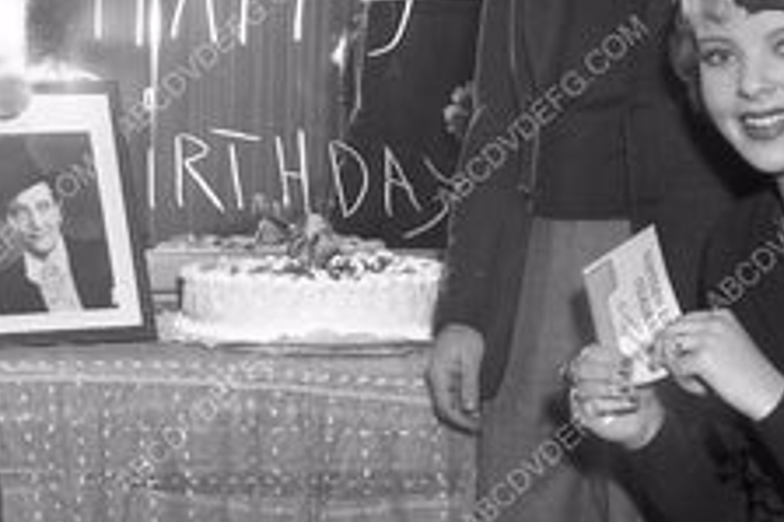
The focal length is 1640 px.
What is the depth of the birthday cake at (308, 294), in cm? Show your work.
Edge pixels: (178, 292), (437, 292)
True size ≈ 37.8 cm
Apparent size = 437 - 178 = 259 px
Distance = focal length × true size / apparent size = 1640 × 37.8 / 259 = 239.4 cm
